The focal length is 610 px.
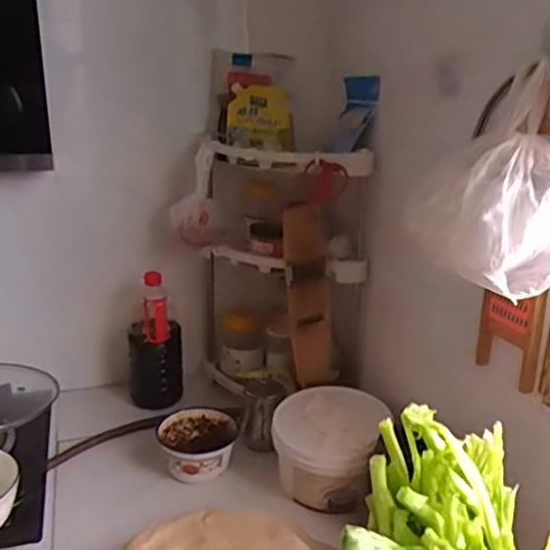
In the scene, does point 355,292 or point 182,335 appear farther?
point 182,335

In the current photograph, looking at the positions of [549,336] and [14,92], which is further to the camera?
[14,92]

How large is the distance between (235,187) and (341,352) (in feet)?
1.333

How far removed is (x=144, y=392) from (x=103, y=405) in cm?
10.6

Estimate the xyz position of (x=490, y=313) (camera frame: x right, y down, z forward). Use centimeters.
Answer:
(29.1, 5.1, 81.9)

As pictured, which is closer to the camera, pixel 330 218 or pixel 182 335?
pixel 330 218

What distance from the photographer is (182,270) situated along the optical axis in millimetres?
1342

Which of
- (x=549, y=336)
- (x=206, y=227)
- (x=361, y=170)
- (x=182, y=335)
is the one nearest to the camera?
(x=549, y=336)

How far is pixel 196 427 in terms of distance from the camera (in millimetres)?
1161

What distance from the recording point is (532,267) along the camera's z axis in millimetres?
656

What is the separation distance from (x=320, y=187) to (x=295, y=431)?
0.435 m

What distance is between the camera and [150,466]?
1192mm

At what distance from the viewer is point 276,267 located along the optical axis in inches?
47.64

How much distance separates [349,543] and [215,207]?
41.25 inches

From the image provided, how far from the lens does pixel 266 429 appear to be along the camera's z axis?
1.116 meters

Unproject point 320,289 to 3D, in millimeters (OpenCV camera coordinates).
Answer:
(86, 27, 1158)

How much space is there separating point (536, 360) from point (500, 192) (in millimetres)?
232

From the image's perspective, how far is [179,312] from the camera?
1.365 m

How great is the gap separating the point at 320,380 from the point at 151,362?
0.348 metres

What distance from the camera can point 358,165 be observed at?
1104mm

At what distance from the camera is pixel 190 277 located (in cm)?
134.8

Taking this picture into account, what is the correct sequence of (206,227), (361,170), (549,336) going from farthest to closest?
(206,227) > (361,170) > (549,336)

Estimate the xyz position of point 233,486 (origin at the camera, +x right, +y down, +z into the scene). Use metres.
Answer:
(-0.077, 0.393, 1.143)
